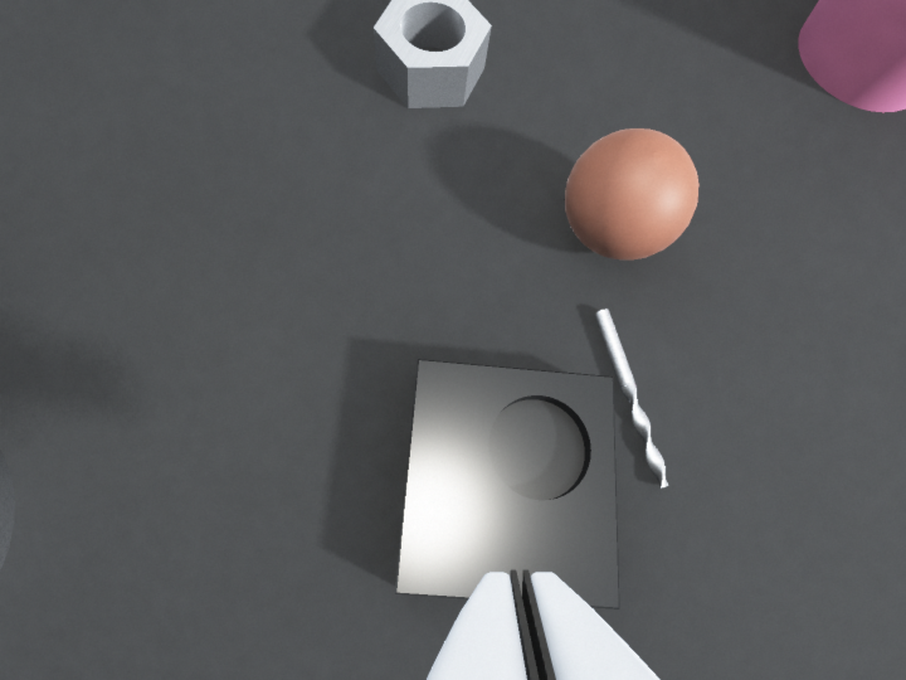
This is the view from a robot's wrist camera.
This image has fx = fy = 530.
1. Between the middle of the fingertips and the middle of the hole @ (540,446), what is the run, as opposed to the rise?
4.0 centimeters
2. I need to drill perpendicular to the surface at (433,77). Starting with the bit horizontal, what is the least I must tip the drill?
0°
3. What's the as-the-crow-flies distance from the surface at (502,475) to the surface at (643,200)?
9.3 centimeters
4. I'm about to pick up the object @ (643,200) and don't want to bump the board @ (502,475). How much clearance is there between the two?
4.1 centimeters
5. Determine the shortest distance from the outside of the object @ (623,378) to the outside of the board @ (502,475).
0.7 centimeters
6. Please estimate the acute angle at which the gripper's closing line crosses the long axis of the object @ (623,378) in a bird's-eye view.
76°
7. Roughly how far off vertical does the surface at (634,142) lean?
68°
